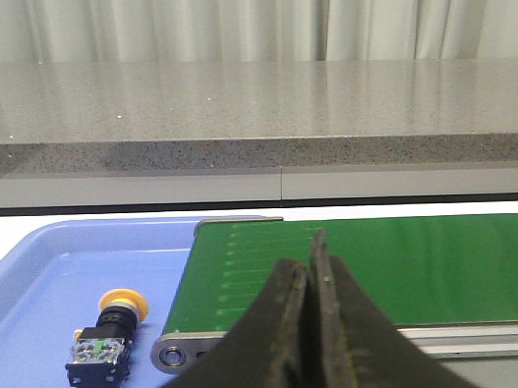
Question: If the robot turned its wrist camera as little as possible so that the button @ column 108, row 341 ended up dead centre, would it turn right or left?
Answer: left

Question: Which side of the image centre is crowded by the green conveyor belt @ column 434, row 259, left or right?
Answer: right

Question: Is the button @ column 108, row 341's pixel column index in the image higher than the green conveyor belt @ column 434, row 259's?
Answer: no

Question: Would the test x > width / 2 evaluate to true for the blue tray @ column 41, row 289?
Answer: no

